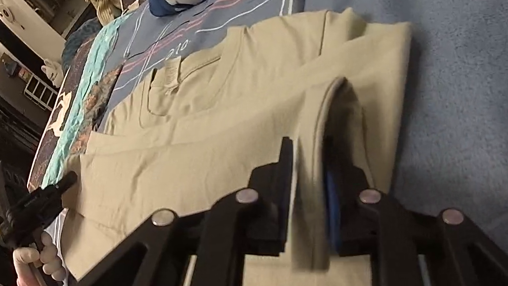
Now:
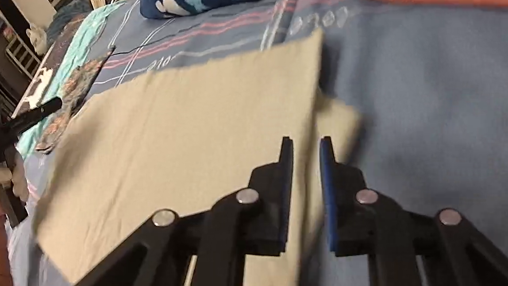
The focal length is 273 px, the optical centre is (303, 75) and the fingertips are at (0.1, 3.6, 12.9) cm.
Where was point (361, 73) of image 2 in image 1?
out of view
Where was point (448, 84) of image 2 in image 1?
out of view
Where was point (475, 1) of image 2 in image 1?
out of view
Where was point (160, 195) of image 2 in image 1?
[182, 186]
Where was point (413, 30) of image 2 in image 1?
out of view
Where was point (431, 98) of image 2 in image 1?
out of view
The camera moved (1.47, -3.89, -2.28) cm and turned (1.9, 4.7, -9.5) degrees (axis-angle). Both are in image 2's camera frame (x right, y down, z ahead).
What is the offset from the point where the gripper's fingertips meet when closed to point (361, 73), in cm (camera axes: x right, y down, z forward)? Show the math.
In image 1: out of view, so can't triangulate
Depth ~ 20.5 cm
Right of the camera = (x - centre x) * depth / focal length = (361 - 303) * 20.5 / 273 = 4.4 cm
Down from the camera = (y - centre y) * depth / focal length = (73 - 75) * 20.5 / 273 = -0.2 cm
From the fingertips = (right, down, depth) - fingertips = (4.4, -0.2, 20.5) - (0.1, 3.6, 12.9) = (4.3, -3.8, 7.6) cm
Would closing now pinch that exact spot? no
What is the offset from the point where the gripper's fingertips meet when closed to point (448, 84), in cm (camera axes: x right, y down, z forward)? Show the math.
In image 1: out of view, so can't triangulate
Depth ~ 16.4 cm
Right of the camera ~ 9.7 cm
Down from the camera ~ 0.6 cm
From the fingertips = (right, down, depth) - fingertips = (9.7, 0.6, 16.4) - (0.1, 3.6, 12.9) = (9.6, -3.0, 3.5) cm
Would closing now pinch that exact spot? no
